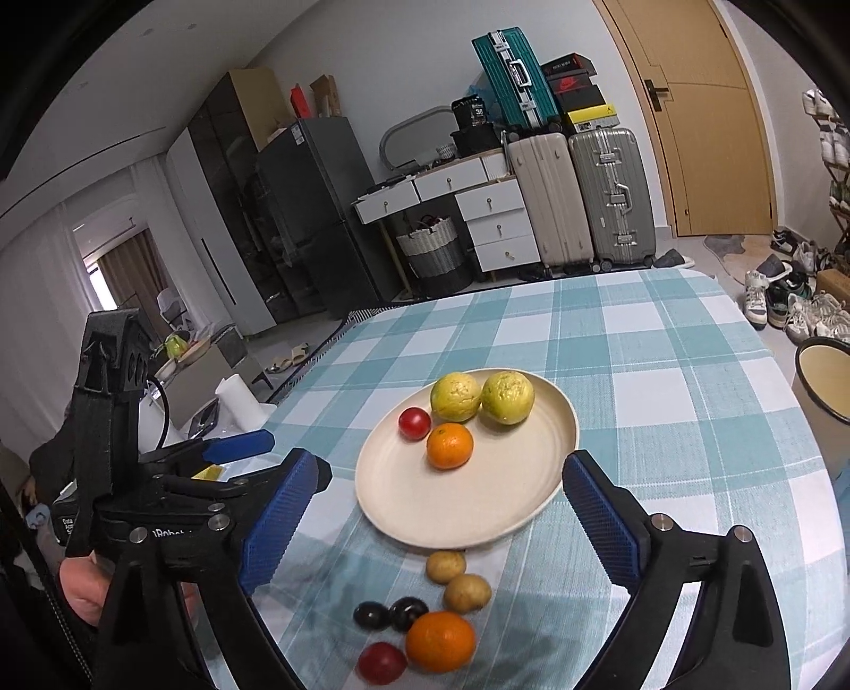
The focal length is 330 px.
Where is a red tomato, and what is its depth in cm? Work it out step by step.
Location: (414, 422)
Endpoints: (398, 423), (431, 423)
Apparent size = 431 - 398 = 33 px
True size ≈ 3.1 cm
Depth = focal length · true size / apparent size = 330 · 3.1 / 33 = 31.0 cm
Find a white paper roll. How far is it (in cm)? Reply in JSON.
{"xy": [231, 391], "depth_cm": 61.4}
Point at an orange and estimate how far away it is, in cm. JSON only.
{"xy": [441, 640], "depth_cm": 13.2}
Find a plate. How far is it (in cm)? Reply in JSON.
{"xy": [473, 504], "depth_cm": 23.6}
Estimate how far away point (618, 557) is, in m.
0.066
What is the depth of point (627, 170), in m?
1.125
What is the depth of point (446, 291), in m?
1.908
